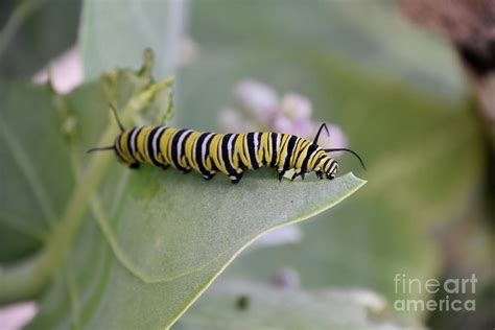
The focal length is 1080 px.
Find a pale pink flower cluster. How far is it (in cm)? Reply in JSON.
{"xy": [276, 114], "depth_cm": 25.7}
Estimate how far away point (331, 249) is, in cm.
34.9
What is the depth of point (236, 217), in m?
0.21
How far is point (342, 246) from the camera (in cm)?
35.1
